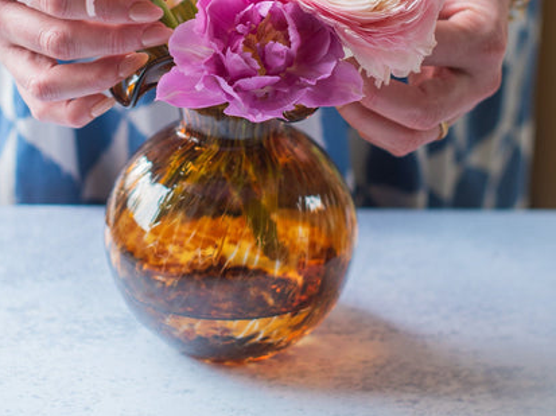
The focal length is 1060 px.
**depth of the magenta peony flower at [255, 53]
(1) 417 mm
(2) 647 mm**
(1)

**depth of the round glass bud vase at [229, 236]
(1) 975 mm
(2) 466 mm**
(2)

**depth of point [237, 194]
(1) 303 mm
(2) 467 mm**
(2)

